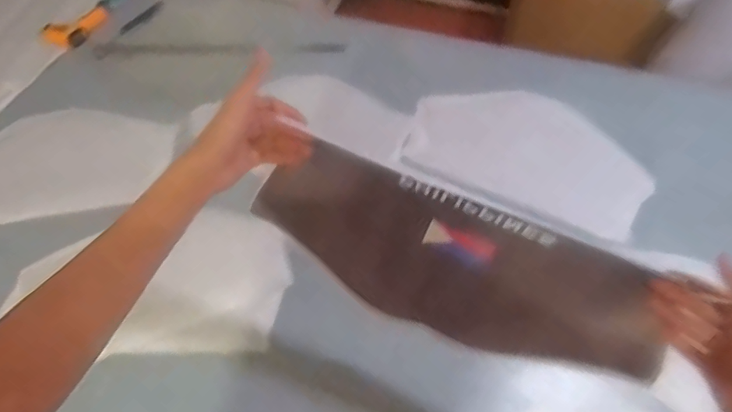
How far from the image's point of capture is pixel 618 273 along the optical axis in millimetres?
474

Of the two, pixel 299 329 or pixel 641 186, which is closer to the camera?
pixel 299 329

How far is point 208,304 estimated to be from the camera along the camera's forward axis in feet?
2.564

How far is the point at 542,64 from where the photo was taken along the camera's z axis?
1106 millimetres

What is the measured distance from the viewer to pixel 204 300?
2.555ft

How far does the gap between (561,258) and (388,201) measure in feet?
0.665

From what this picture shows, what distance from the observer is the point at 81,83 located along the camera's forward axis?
1166mm

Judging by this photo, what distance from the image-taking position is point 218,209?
0.745 m

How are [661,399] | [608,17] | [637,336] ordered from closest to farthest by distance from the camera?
[637,336] → [661,399] → [608,17]

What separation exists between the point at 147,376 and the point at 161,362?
24 mm

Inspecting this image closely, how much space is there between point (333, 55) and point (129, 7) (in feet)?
2.021

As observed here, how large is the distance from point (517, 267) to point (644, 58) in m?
1.564

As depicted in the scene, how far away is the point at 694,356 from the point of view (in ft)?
1.395

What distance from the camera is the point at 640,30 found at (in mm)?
1684

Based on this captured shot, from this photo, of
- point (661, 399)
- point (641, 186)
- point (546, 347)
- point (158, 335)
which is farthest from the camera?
point (641, 186)

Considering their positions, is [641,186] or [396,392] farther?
[641,186]

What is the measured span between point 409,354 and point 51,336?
0.504m

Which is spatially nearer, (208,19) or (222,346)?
(222,346)

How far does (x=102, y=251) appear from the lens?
1.231 feet

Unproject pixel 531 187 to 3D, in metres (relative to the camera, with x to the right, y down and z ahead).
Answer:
(0.369, -0.041, 1.016)

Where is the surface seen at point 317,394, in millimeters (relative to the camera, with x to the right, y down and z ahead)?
(-76, 294, 709)

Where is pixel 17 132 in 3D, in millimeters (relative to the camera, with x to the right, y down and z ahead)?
(-816, -172, 1063)

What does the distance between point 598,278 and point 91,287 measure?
48.1 centimetres
